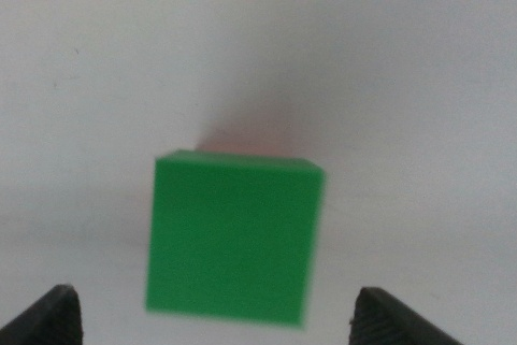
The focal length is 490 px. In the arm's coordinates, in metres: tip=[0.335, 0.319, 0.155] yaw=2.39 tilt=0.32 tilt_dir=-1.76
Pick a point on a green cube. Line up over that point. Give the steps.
Green cube: at (233, 236)
Spot straight below the gripper: (230, 283)
Error right in the picture: about 0.001 m
Error up in the picture: about 0.015 m
Picture right, in the arm's axes = (cos(yaw), sin(yaw)) = (cos(2.39), sin(2.39)) = (-0.731, 0.683)
Picture up, in the arm's axes = (-sin(yaw), cos(yaw)) = (-0.683, -0.731)
Move = error right * picture right + error up * picture up = 0.001 * (-0.731, 0.683) + 0.015 * (-0.683, -0.731) = (-0.011, -0.010) m
New position = tip + move = (0.335, 0.319) + (-0.011, -0.010) = (0.324, 0.309) m
Distance to move = sqrt((-0.011)^2 + (-0.010)^2) = 0.015 m
Lined up to begin with (within 0.02 m)? 0.015 < 0.02, so yes
